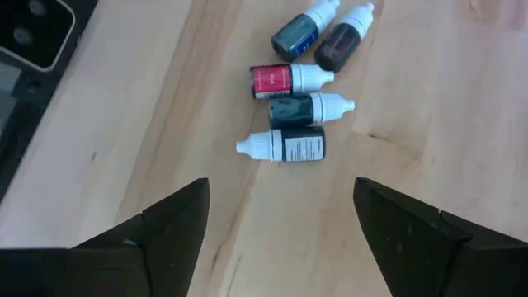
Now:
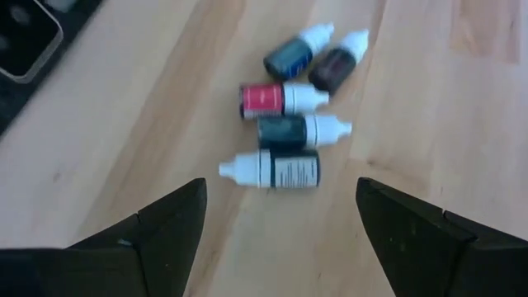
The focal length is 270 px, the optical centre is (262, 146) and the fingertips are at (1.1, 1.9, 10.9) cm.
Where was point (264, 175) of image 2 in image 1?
[276, 152]
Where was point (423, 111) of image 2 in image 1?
[424, 83]
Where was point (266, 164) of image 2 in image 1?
[277, 142]
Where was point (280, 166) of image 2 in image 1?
[290, 145]
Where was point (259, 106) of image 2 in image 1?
[269, 87]
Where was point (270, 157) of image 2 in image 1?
[281, 136]
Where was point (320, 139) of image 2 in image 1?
[326, 116]
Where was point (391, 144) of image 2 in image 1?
[392, 116]
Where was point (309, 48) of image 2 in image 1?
[315, 24]
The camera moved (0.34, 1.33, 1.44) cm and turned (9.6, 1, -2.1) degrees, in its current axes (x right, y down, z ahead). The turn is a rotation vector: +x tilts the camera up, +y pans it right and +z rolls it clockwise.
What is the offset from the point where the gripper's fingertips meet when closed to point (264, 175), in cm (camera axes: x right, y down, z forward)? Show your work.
In image 1: (276, 152)
Lens distortion: small
With the camera's turn undone = (276, 152) rotated by (-9.6, -1, 2.1) degrees = (270, 198)
Disparity in y = 198 - 175 = 23 px
Pixels from centre = 198 - 146 = 52 px
Depth = (focal length * move down - pixels from centre * move ahead) / disparity = (270 * 1.33 - 52 * 1.44) / 23 = (359.1 - 74.88) / 23 = 284.22 / 23 = 12.4 cm
Right of the camera = (x - centre x) * depth / focal length = (264 - 262) * 12.4 / 270 = 0.1 cm
Down from the camera = (y - centre y) * depth / focal length = (175 - 146) * 12.4 / 270 = 1.3 cm
Offset = (right, down, depth) - fingertips = (0.1, 1.3, 12.4) - (1.1, 1.9, 10.9) = (-1.0, -0.6, 1.5) cm
Between the fingers? maybe
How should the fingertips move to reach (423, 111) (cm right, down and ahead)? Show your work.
In image 1: (424, 83)
Lens distortion: small
With the camera's turn undone = (424, 83) rotated by (-9.6, -1, 2.1) degrees = (415, 135)
Disparity in y = 135 - 111 = 24 px
Pixels from centre = 135 - 146 = -11 px
Depth = (focal length * move down - pixels from centre * move ahead) / disparity = (270 * 1.33 - (-11) * 1.44) / 24 = (359.1 - (-15.84)) / 24 = 374.94 / 24 = 15.6 cm
Right of the camera ~ 9.5 cm
Down from the camera ~ -2.0 cm
Offset = (right, down, depth) - fingertips = (9.5, -2.0, 15.6) - (1.1, 1.9, 10.9) = (8.4, -3.9, 4.7) cm
Between the fingers? no
